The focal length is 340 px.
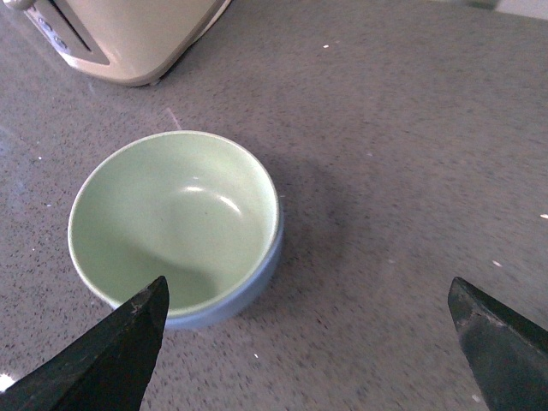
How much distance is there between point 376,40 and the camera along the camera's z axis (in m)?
0.379

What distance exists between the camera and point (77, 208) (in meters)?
0.233

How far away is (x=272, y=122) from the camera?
35.0cm

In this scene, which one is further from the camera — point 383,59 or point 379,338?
point 383,59

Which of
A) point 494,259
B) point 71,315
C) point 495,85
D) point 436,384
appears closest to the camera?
point 436,384

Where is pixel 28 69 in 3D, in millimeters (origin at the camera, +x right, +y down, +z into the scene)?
(-335, -191, 460)

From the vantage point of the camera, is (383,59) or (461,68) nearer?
(461,68)

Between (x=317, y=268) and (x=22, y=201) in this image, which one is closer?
(x=317, y=268)

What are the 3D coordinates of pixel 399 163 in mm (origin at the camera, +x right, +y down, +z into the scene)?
(112, -42, 305)

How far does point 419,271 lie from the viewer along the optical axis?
259mm

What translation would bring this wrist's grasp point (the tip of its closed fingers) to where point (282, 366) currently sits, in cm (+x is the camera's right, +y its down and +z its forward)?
(-0.2, 9.1, 14.5)

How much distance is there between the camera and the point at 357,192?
298 millimetres

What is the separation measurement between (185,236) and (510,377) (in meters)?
0.253

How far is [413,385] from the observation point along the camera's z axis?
22.7 centimetres

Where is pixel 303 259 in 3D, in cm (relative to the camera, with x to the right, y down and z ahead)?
(2.4, 4.0, 27.9)

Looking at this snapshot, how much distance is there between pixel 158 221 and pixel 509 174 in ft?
0.974

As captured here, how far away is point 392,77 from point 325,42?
93 mm

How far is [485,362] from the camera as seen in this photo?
0.085 m

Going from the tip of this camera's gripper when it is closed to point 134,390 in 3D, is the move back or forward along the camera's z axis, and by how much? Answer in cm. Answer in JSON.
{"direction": "back", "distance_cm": 2.1}

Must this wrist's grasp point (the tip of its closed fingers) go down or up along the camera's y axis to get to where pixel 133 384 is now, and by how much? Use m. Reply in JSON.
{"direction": "down", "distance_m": 0.018}

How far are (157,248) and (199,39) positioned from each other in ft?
0.950

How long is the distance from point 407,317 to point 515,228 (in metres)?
0.112

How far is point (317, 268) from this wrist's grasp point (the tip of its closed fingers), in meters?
0.177

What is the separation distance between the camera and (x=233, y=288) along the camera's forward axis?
0.672ft

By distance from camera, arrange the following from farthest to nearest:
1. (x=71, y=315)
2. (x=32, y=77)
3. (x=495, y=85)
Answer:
(x=32, y=77) → (x=495, y=85) → (x=71, y=315)

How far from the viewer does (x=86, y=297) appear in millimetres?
296

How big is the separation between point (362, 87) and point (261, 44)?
14.0cm
